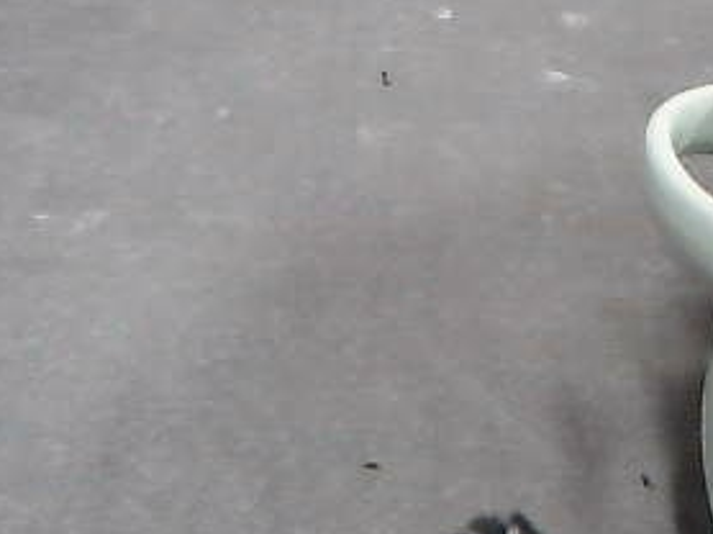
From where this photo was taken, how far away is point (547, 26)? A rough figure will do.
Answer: Approx. 22 in
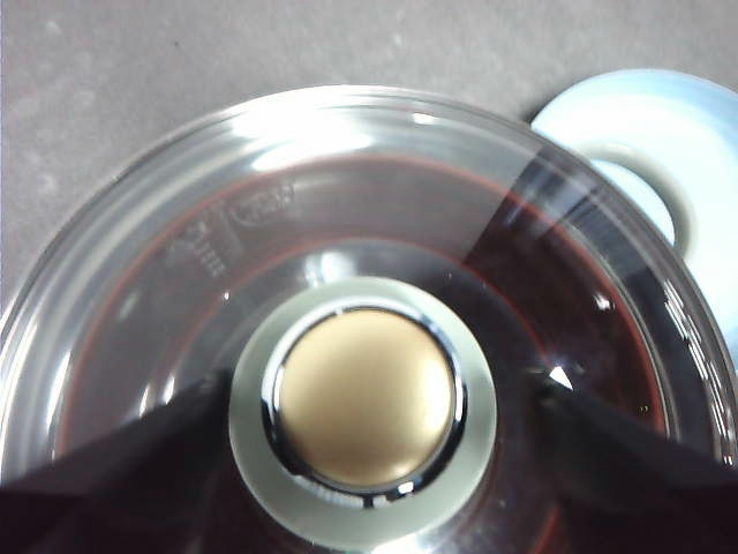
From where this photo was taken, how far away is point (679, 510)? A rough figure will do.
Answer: Approx. 3 in
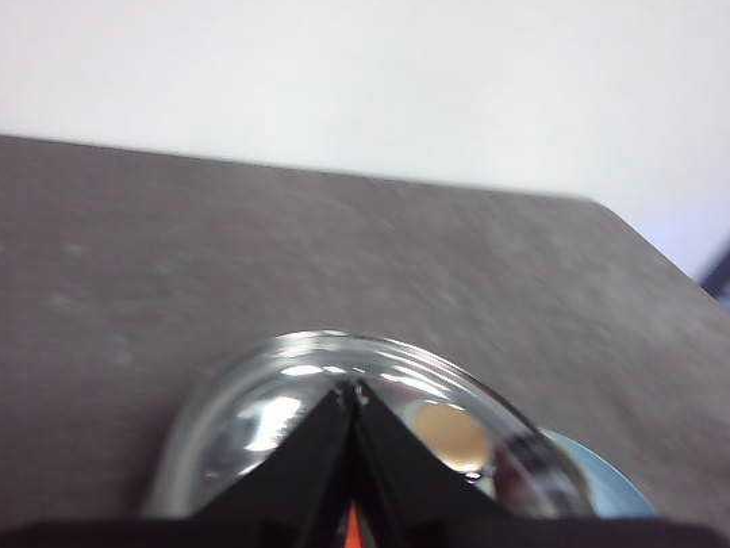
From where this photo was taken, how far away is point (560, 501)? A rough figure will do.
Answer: Approx. 14 in
